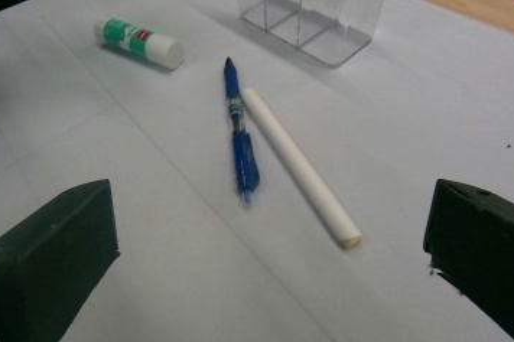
Question: depth of the glue stick at (147, 45)
[1] 178 mm [2] 690 mm [3] 439 mm [4] 280 mm
Answer: 4

Question: Judging by the image, how wide do you think the glue stick at (147, 45) is? Measure in millimeters.
Answer: 23 mm

Question: Give me the range from the camera to the blue pen at (246, 168).
[1] 103 mm [2] 213 mm
Answer: 2

